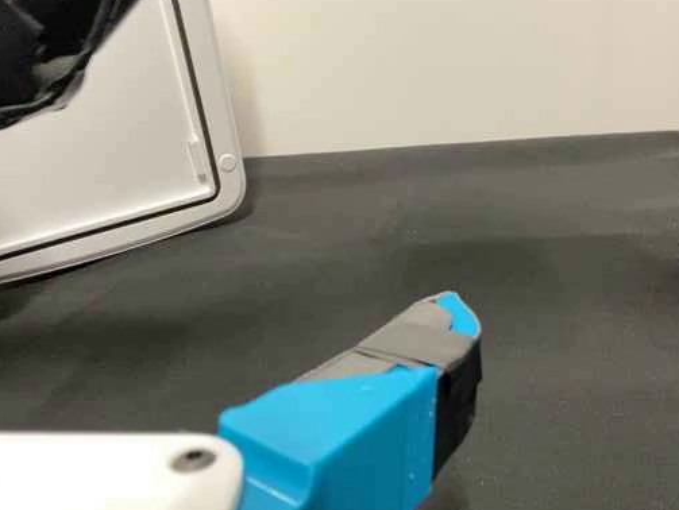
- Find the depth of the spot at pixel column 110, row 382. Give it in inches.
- 14.6 inches.
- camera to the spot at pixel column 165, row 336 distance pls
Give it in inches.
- 16.1 inches.
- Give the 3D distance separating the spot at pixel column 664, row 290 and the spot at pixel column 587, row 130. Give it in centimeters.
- 34.0 centimeters.
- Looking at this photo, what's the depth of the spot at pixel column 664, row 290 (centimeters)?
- 38.8 centimeters.
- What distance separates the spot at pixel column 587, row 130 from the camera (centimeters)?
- 67.8 centimeters.
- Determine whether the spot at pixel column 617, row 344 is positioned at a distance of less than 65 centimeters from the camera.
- Yep.
